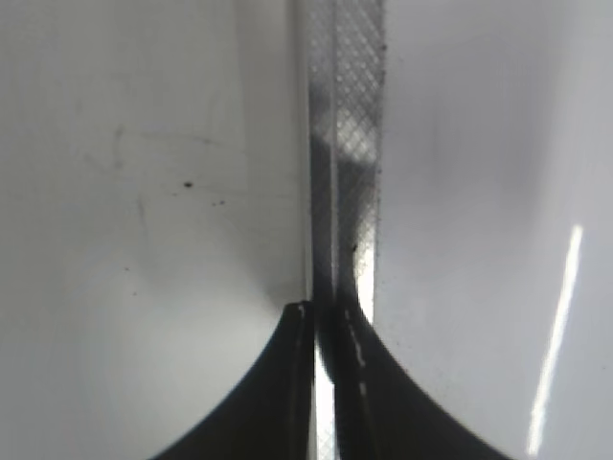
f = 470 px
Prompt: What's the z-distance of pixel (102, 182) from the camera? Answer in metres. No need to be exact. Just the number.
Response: 0.11

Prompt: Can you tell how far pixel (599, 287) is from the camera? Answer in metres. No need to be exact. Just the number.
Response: 0.13

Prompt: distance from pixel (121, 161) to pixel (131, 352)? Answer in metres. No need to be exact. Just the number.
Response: 0.05

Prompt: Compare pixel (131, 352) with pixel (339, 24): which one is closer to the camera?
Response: pixel (339, 24)

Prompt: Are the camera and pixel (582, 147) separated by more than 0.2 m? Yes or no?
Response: No.

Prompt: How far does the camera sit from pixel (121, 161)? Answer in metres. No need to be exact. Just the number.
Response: 0.11

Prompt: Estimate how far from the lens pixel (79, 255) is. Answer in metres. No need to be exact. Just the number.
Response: 0.11

